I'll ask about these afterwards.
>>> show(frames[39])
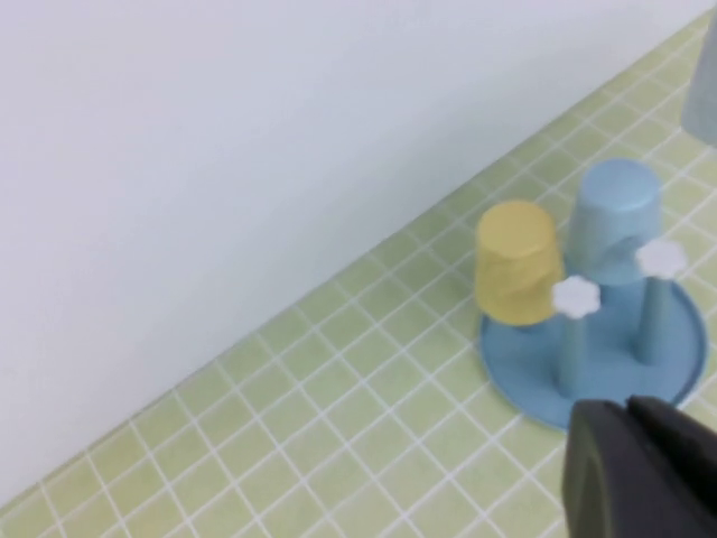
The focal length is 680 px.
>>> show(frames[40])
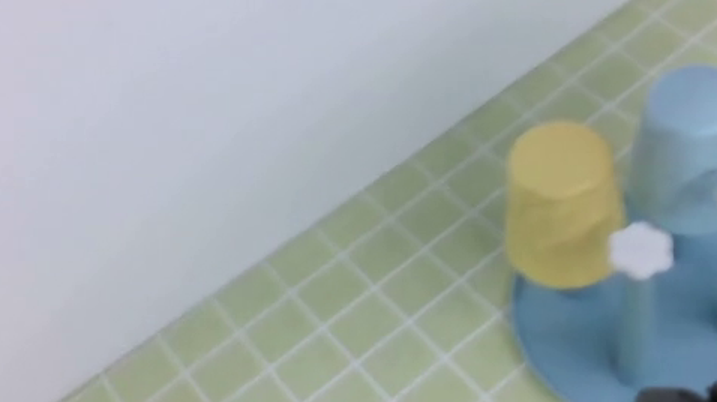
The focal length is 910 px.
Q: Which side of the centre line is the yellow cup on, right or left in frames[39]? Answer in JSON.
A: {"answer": "right"}
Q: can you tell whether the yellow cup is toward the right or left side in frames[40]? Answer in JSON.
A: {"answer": "right"}
